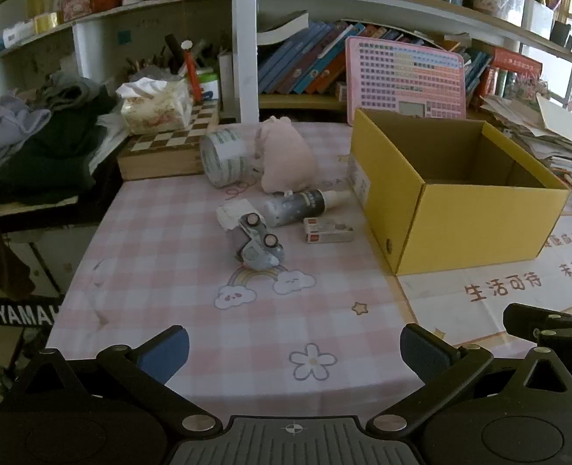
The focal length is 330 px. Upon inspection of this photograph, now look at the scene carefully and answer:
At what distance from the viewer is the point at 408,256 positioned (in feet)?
1.069

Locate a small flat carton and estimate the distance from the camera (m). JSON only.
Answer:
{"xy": [328, 230], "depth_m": 0.381}

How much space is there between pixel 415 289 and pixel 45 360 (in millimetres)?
335

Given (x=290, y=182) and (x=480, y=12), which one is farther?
(x=480, y=12)

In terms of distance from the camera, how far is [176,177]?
50.9 cm

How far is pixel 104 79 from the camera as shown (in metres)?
0.734

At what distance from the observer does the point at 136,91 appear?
19.83 inches

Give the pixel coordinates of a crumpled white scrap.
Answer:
(233, 213)

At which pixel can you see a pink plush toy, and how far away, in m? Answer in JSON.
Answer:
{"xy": [286, 154], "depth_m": 0.433}

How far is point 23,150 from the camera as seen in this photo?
1.437 ft

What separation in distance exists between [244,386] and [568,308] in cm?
40.2

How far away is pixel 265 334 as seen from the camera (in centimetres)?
28.7

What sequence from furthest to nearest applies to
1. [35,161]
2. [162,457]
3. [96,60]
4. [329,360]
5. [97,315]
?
[96,60], [35,161], [97,315], [329,360], [162,457]

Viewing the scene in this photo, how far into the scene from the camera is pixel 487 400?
5.8cm

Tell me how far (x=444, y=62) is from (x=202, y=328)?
78.6cm

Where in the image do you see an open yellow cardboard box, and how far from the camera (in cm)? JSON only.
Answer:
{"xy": [481, 227], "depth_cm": 30.9}

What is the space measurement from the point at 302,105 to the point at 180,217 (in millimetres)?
434

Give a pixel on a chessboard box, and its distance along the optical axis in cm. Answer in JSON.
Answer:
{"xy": [167, 152], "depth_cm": 48.4}

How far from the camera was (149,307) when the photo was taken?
0.307 m

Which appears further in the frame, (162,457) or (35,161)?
(35,161)

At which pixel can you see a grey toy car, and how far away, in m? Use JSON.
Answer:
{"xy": [257, 242], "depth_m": 0.326}

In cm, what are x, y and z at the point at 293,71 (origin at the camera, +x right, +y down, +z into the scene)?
(1.6, -38.5, 71.1)

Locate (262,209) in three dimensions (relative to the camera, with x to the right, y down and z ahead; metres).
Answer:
(-0.031, -0.030, 0.436)
